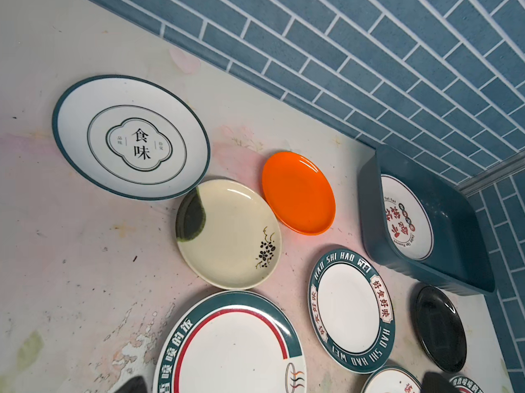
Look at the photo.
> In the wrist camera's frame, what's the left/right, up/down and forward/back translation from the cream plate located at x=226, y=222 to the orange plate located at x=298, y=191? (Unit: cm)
10.9 cm right / 5.2 cm up / 9.3 cm forward
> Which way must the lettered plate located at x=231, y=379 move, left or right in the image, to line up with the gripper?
right
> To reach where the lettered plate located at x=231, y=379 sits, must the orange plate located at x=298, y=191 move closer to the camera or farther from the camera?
closer
